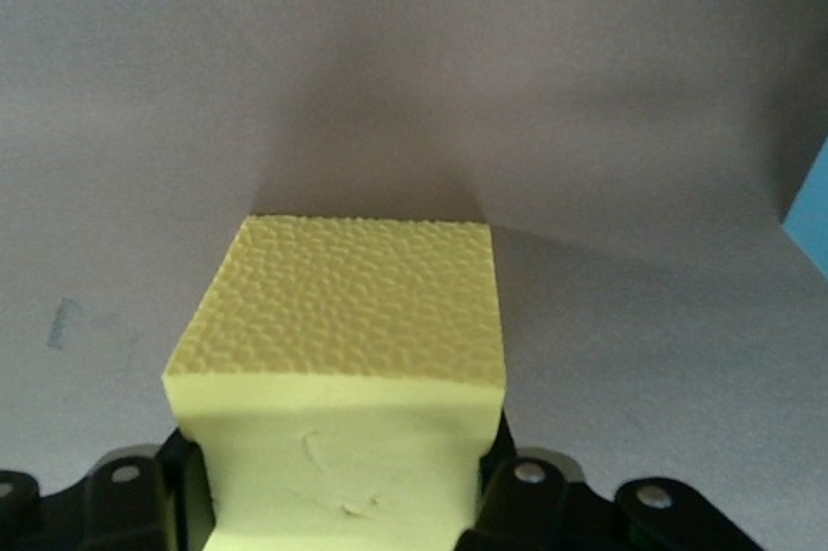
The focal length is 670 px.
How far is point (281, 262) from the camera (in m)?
0.147
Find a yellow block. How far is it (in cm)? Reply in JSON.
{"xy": [336, 369], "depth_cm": 11.6}
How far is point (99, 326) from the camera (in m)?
0.191
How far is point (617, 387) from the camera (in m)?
0.182
